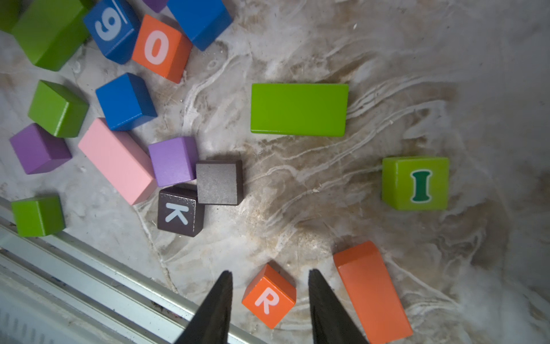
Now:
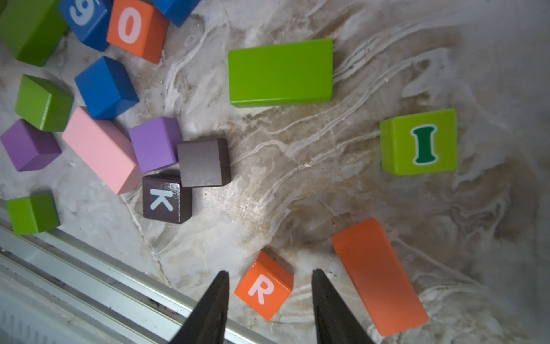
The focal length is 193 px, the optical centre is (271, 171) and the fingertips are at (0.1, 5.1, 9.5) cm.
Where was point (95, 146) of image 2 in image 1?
[112, 157]
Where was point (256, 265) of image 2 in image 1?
[263, 278]
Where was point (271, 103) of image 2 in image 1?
[287, 134]
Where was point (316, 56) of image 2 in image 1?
[332, 99]
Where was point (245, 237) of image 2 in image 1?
[252, 251]
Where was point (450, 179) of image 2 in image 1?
[439, 213]
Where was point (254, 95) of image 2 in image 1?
[274, 127]
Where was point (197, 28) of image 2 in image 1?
[221, 54]
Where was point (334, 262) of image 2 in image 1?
[334, 278]
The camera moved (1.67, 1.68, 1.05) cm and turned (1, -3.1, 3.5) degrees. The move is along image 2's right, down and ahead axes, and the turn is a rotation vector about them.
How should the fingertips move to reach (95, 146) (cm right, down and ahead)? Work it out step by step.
Same point in image 1: (112, 157)
Lens distortion: small
With the camera's turn undone = (112, 157) rotated by (-1, 3.1, -3.5) degrees = (128, 170)
Shift in x = 128 - 95 = 33 px
Pixels from centre = 128 - 271 = -143 px
Depth = (focal length × move right - pixels from centre × move ahead) / shift = (193 × 1.67 - (-143) × 1.05) / 33 = (322.31 - (-150.15)) / 33 = 472.46 / 33 = 14.3 cm
Right of the camera ≈ -13.0 cm
Down from the camera ≈ -1.7 cm
From the fingertips = (right, down, depth) - fingertips = (-13.0, -1.7, 14.3) - (0.1, 5.1, 9.5) = (-13.1, -6.8, 4.8) cm
Would the fingertips close on that exact spot? no
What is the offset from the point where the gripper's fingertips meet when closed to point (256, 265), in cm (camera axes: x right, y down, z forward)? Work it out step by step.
Same point in image 1: (263, 278)
Lens distortion: small
With the camera's turn undone = (263, 278) rotated by (-1, 3.1, -3.5) degrees = (280, 282)
Shift in x = 280 - 256 = 24 px
Pixels from centre = 280 - 271 = 9 px
Depth = (focal length × move right - pixels from centre × move ahead) / shift = (193 × 1.67 - 9 × 1.05) / 24 = (322.31 - 9.45) / 24 = 312.86 / 24 = 13.0 cm
Right of the camera ≈ -1.0 cm
Down from the camera ≈ 5.9 cm
From the fingertips = (right, down, depth) - fingertips = (-1.0, 5.9, 13.0) - (0.1, 5.1, 9.5) = (-1.1, 0.8, 3.5) cm
Would the fingertips close on that exact spot? no
